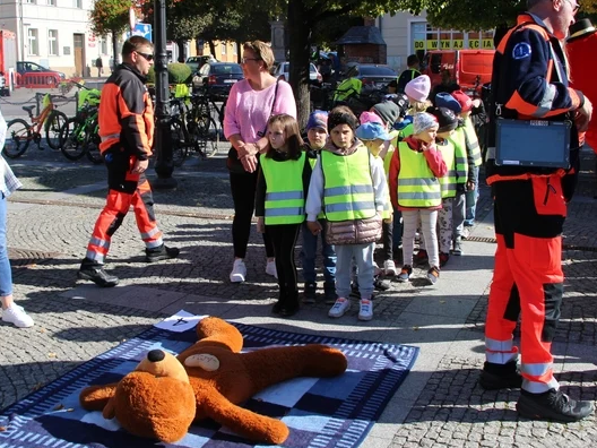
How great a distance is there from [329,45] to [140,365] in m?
37.5

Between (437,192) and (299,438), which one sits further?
(437,192)

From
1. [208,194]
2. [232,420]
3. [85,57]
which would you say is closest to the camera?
[232,420]

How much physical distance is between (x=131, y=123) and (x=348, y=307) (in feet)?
7.38

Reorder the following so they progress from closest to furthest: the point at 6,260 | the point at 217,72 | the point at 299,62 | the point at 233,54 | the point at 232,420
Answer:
the point at 232,420, the point at 6,260, the point at 299,62, the point at 217,72, the point at 233,54

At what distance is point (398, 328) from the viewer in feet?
17.2

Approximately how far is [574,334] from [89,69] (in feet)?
192

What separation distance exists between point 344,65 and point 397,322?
2586 centimetres

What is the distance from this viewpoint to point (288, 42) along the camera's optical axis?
1277cm

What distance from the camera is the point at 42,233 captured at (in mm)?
8100

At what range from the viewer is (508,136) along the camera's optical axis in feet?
12.4

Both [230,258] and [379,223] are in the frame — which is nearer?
[379,223]

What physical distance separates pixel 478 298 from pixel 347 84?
37.1 feet

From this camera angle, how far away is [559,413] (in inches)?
152

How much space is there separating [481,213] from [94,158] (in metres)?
6.96

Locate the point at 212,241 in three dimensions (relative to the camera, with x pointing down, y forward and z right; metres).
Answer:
(0.17, 7.75, -0.86)

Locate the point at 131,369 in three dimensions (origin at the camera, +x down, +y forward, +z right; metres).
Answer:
(0.83, 4.46, -0.95)

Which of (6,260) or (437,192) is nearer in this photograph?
(6,260)

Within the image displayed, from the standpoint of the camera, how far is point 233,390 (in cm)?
391

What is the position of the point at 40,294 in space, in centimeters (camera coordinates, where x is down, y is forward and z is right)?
(54, 594, -198)

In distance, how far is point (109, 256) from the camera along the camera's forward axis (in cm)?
707

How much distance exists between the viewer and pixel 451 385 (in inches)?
171

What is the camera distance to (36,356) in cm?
468
